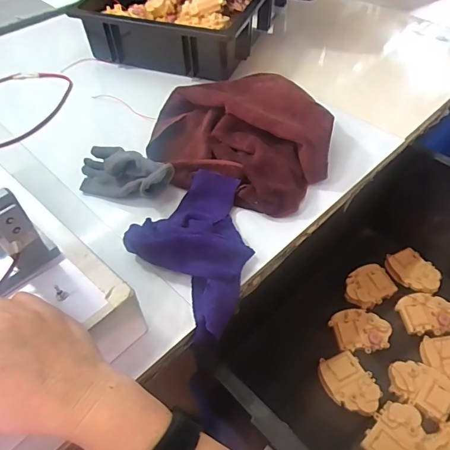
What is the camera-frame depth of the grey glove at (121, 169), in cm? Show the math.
Edges: (82, 167), (170, 182)
Physical size across the view ≈ 11.1 cm
Size in pixels = √((170 - 82)² + (182 - 167)²) = 89 px
Focal length ≈ 390 px
Distance from the camera = focal length × physical size / size in pixels = 390 × 11.1 / 89 = 48.6 cm
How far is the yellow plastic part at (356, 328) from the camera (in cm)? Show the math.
Edges: (329, 326), (391, 326)
Physical size across the view ≈ 10.6 cm
Size in pixels = 391 - 329 = 62 px
Distance from the camera = focal length × physical size / size in pixels = 390 × 10.6 / 62 = 66.7 cm
